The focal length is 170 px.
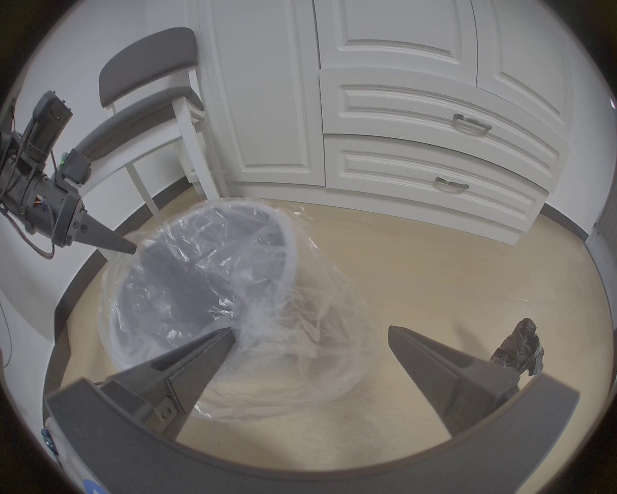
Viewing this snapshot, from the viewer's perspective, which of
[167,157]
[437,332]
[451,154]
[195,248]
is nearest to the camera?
[195,248]

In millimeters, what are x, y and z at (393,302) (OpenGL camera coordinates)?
(192, -123, -340)

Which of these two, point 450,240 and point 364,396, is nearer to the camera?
point 364,396

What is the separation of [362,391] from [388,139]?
22.69 inches

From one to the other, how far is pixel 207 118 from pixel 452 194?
0.91m

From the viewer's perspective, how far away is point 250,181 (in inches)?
25.74

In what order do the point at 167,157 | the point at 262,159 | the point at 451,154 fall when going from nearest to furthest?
1. the point at 451,154
2. the point at 262,159
3. the point at 167,157

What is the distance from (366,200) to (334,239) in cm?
19.2

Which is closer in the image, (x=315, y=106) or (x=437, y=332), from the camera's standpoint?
(x=437, y=332)

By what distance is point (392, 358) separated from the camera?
0.26 meters

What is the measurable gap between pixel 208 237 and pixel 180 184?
1.07 metres

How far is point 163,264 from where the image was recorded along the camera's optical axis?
0.18 m

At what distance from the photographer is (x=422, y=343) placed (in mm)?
62

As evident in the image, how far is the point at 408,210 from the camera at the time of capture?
1.675ft

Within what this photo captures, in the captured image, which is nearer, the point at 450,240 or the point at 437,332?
the point at 437,332

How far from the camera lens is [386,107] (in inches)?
12.44

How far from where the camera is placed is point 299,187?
0.61 m

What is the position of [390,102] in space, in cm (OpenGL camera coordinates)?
(20.4, 35.6, -30.3)

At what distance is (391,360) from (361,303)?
133 millimetres

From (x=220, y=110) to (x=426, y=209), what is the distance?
806 mm

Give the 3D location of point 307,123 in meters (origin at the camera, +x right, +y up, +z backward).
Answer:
(-0.001, 0.366, -0.423)

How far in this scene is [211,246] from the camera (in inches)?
8.47

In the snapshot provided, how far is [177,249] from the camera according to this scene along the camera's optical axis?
0.641 feet
